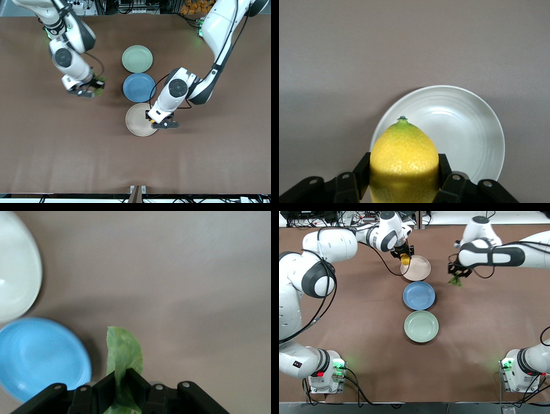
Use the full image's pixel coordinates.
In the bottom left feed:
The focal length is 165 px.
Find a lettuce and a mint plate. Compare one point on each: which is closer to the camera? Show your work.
Lettuce: pixel (123, 352), depth ≈ 14.1 cm
Mint plate: pixel (14, 287), depth ≈ 28.7 cm
Compare the depths: 14.1 < 28.7
Answer: lettuce
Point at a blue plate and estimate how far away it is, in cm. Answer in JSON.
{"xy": [38, 359], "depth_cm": 33.1}
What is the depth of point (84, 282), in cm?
28.1
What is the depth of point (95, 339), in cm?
30.9
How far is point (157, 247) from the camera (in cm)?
25.8
